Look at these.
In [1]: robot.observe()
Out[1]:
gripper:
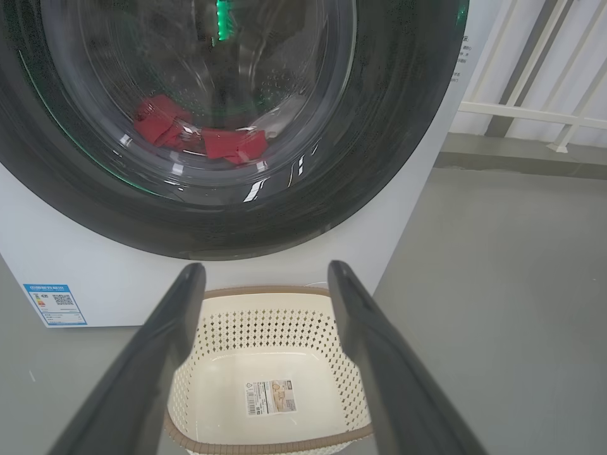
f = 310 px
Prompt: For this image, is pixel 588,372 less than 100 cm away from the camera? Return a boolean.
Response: True

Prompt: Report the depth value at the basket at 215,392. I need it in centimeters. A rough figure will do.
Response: About 50 cm

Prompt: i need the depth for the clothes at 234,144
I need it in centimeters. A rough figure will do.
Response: About 43 cm

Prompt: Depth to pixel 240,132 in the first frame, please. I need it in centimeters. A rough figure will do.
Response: About 44 cm

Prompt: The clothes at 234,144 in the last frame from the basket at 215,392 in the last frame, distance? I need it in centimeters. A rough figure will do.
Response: About 40 cm

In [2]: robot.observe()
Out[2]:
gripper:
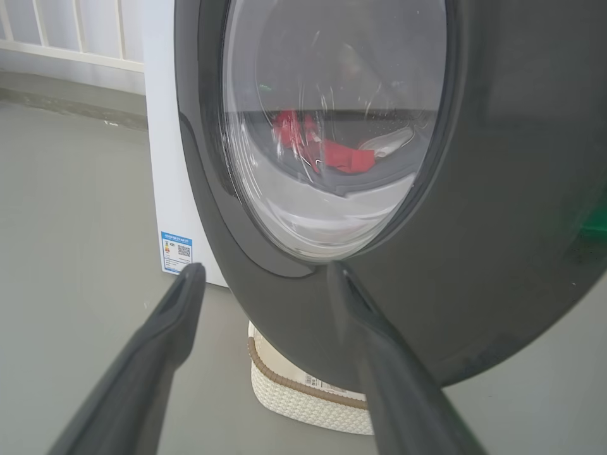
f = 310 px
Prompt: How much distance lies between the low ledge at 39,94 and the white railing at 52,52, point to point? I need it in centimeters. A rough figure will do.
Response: About 19 cm

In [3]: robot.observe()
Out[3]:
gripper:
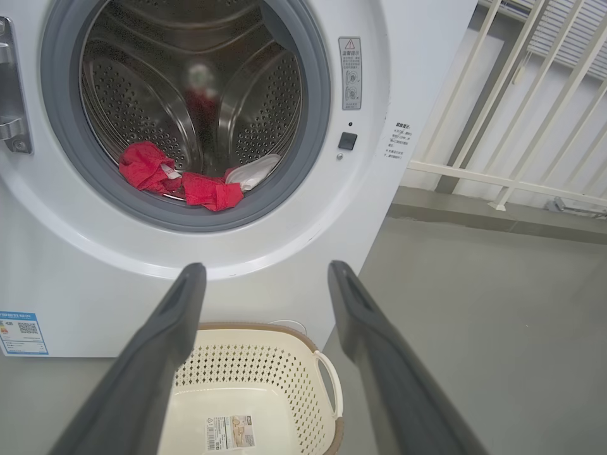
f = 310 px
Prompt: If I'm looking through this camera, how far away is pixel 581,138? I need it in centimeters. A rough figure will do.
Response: About 155 cm

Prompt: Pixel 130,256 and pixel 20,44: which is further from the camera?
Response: Pixel 130,256

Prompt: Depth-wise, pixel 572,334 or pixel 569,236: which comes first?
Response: Pixel 572,334

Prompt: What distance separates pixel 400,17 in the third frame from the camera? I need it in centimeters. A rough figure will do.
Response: About 36 cm

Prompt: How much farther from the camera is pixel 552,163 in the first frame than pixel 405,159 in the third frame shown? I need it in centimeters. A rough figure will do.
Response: 87 cm

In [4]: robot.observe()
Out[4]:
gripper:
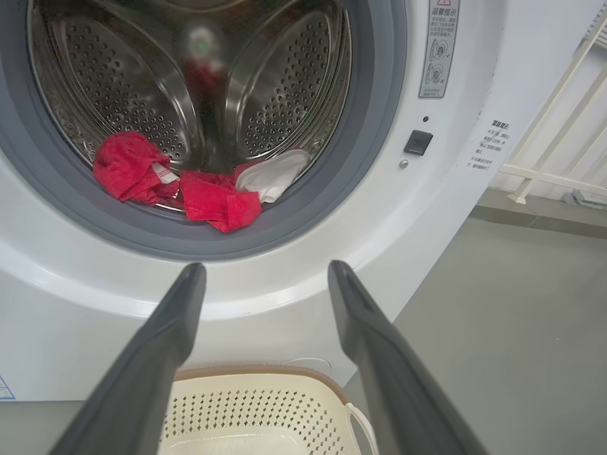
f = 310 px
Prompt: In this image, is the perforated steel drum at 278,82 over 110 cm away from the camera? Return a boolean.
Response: False

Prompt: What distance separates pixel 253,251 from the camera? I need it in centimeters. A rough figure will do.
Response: About 35 cm

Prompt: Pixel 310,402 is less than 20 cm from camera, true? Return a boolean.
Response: False

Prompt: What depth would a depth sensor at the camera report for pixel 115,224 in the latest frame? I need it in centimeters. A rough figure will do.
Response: About 29 cm

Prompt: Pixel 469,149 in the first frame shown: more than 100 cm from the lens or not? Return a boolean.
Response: True

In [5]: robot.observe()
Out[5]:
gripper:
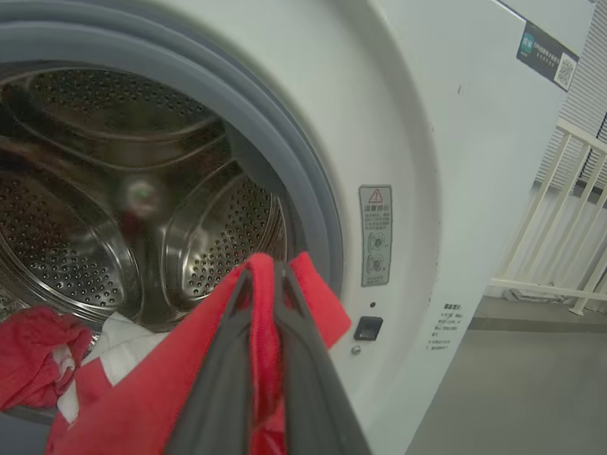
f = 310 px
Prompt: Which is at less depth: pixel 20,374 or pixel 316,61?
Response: Pixel 316,61

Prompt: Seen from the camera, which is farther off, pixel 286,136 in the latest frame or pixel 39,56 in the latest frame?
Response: Pixel 286,136 in the latest frame

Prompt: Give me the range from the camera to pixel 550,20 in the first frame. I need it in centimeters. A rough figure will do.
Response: About 117 cm

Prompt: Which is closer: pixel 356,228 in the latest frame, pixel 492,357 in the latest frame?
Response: Pixel 356,228 in the latest frame

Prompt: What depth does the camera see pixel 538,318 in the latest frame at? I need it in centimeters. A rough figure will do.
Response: About 161 cm

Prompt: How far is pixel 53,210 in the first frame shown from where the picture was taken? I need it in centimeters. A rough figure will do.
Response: About 37 cm

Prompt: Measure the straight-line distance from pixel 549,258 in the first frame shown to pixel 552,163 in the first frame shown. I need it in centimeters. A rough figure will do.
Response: About 61 cm

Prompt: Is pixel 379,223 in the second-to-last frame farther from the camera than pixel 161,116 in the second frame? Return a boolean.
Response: False

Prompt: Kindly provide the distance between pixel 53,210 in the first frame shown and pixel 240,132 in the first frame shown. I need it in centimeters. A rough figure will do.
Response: About 28 cm

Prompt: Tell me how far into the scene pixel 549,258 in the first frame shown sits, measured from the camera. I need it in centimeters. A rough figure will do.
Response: About 94 cm

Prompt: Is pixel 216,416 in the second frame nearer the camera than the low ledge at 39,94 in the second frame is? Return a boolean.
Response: True

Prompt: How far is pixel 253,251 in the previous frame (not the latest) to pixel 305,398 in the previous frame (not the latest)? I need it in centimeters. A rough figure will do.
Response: About 27 cm

